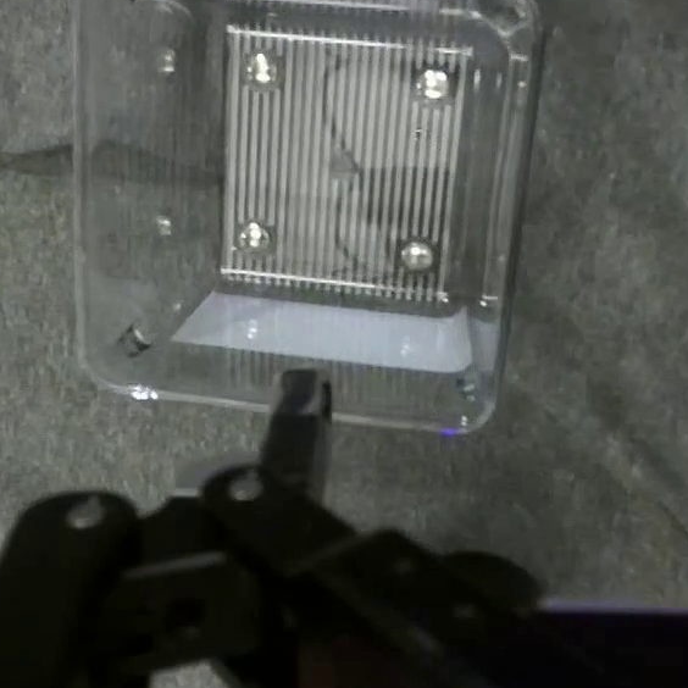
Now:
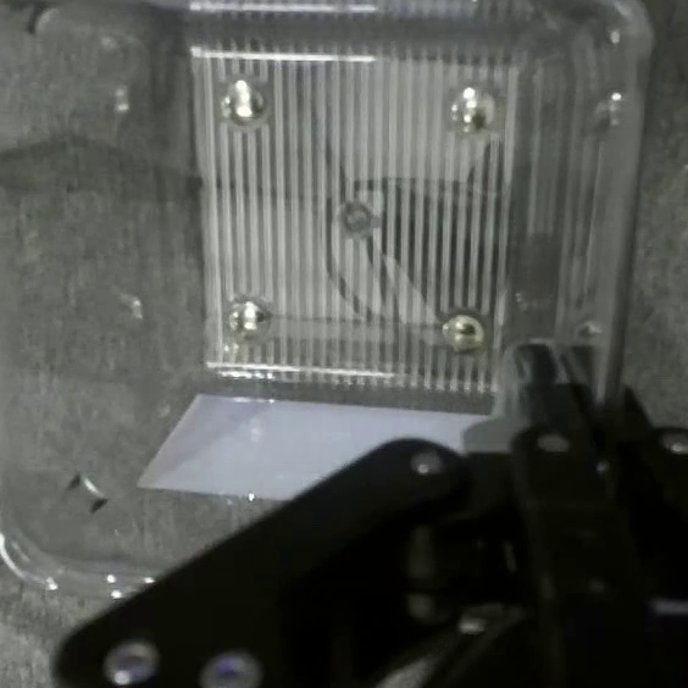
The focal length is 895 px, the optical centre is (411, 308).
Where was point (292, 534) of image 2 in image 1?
on the gripper
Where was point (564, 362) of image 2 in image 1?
moved
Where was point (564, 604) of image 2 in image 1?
on the gripper
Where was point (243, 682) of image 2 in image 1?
on the gripper
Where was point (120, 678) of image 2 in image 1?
on the gripper
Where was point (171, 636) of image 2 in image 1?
on the gripper
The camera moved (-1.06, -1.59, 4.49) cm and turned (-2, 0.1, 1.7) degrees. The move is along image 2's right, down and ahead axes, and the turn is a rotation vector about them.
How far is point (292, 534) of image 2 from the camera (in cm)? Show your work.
Same point in image 1: it moves with the camera, so can't triangulate
Depth by eye ≈ 10.5 cm
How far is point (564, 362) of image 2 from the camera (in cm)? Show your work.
Same point in image 1: it moved, so can't triangulate
Depth by eye ≈ 16.0 cm
